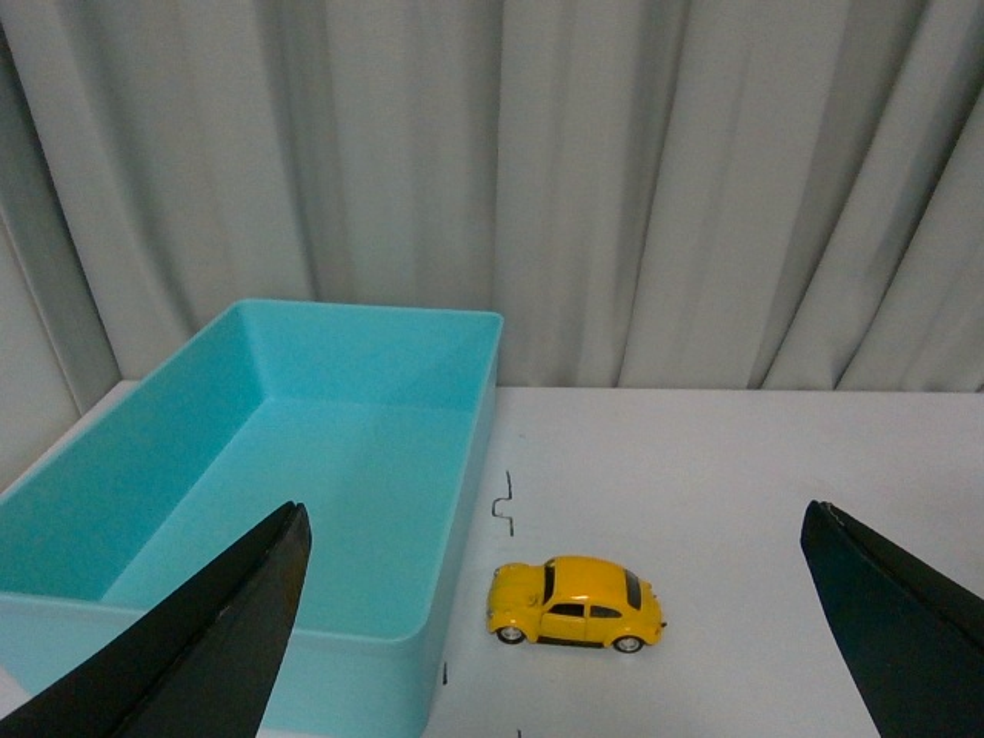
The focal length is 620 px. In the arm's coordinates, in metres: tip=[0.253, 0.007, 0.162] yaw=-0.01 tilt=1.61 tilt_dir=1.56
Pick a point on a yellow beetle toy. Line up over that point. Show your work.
Yellow beetle toy: pixel (577, 605)
Where the gripper would land: below the image
Gap right in the image ≈ 0.046 m
Gap up in the image ≈ 0.172 m
Image right, in the arm's axes = (cos(yaw), sin(yaw)) = (cos(-0.01), sin(-0.01)) = (1.000, -0.010)
Image up, in the arm's axes = (-sin(yaw), cos(yaw)) = (0.010, 1.000)
Move = gap right * image right + gap up * image up = 0.046 * (1.000, -0.010) + 0.172 * (0.010, 1.000) = (0.048, 0.172) m
Goal = tip + move = (0.253, 0.007) + (0.048, 0.172) = (0.301, 0.179) m
Distance to move = sqrt(0.048^2 + 0.172^2) = 0.179 m
Lined up before the move (within 0.02 m)? 0.179 >= 0.02, so no
